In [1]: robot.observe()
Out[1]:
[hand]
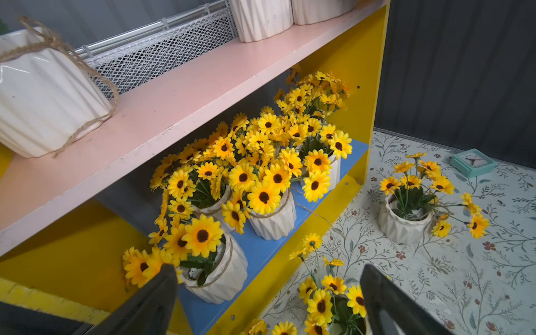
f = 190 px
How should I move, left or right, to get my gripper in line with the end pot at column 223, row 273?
left
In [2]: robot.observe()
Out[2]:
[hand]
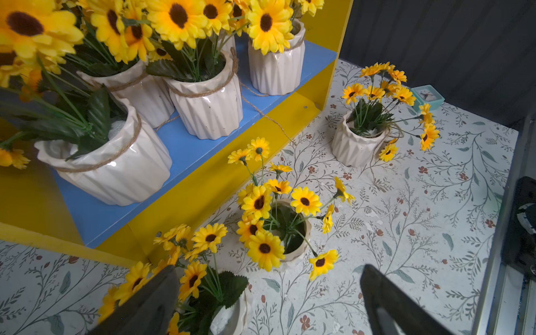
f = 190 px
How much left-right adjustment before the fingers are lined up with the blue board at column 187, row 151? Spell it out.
eleven centimetres left
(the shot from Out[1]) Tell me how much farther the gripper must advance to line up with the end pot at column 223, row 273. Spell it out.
eleven centimetres
